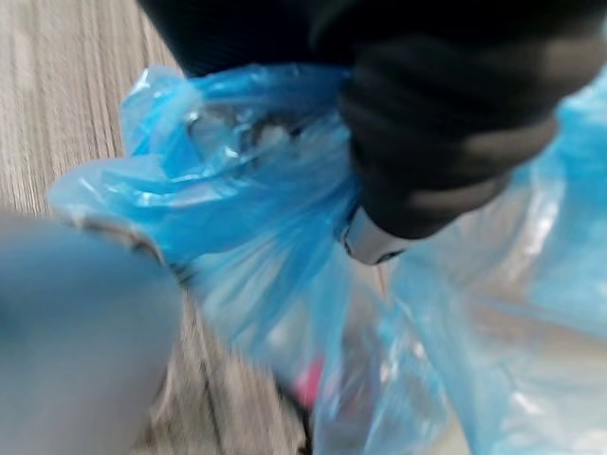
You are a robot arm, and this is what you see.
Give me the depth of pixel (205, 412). It's 54.7 cm away.
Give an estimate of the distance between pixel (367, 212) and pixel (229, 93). Straight line: 4.8 cm.
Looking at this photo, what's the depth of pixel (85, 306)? That's 10.8 cm.
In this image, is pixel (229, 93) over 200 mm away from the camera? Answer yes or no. no
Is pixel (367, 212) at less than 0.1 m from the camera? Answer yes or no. yes
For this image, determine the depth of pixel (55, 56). Close to 52.1 cm.
